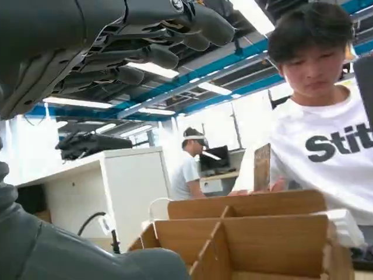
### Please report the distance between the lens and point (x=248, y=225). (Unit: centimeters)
about 23.7 cm

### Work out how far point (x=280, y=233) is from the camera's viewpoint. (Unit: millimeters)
about 221 mm

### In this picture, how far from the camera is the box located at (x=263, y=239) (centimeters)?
about 23.0 cm

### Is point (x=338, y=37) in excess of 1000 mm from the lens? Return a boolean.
false

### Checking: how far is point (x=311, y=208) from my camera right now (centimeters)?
about 22.5 cm

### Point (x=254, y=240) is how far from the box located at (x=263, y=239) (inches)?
about 0.4 in

